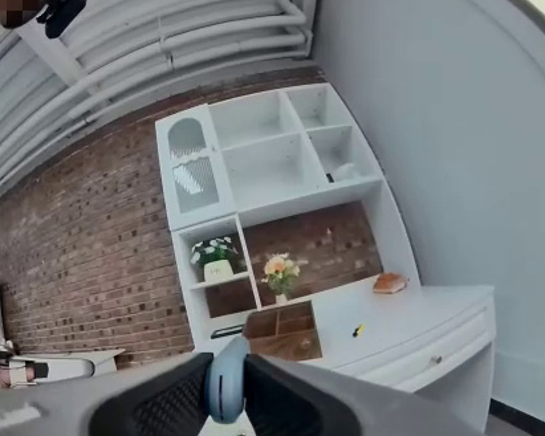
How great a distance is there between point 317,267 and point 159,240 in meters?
0.936

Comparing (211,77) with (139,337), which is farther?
(211,77)

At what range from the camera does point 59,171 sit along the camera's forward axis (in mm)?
1169

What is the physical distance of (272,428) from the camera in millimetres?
61

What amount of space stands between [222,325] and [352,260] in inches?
31.54

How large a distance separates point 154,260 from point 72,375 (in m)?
1.026

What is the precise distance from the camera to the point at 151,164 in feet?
4.010

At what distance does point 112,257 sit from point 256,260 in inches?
36.72

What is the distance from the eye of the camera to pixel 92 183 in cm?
115.0

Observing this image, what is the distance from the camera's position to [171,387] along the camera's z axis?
53 mm

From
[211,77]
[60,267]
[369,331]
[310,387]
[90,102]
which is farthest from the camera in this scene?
[211,77]

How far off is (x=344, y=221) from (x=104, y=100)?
1911 mm

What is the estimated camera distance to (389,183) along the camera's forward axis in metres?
1.315

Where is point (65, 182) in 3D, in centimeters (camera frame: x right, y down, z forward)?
(-167.7, -38.9, 114.0)

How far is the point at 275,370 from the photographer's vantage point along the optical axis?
7.5 cm

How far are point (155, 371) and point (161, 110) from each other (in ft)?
5.998

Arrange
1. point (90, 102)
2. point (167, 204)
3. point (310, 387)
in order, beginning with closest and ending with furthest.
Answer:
point (310, 387), point (167, 204), point (90, 102)

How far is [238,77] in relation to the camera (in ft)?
5.081

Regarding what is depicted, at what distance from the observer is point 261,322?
1.748 ft

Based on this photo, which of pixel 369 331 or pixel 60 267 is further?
pixel 60 267

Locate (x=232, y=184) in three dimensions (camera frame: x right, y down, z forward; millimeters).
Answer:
(-218, -189, 1110)

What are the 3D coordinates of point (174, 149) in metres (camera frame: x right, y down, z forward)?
(-0.465, -0.355, 0.900)

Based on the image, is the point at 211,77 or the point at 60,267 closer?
the point at 60,267
